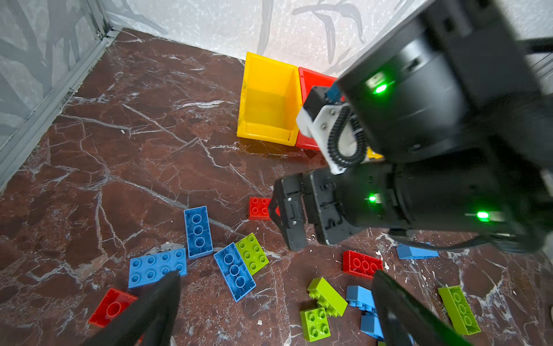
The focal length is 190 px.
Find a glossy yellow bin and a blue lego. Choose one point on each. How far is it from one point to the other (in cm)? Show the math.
Glossy yellow bin: pixel (271, 90), depth ≈ 49.1 cm
Blue lego: pixel (239, 279), depth ≈ 26.7 cm
Gap across the image ≈ 33.2 cm
Depth gap = 49.1 - 26.7 = 22.4 cm
Straight-line distance = sqrt(gap across the image^2 + depth gap^2) = sqrt(33.2^2 + 22.4^2) = 40.0 cm
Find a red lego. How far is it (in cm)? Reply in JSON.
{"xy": [116, 300], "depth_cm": 22.1}
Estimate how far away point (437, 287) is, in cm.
36.8
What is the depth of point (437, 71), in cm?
8.5
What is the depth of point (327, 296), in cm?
27.4
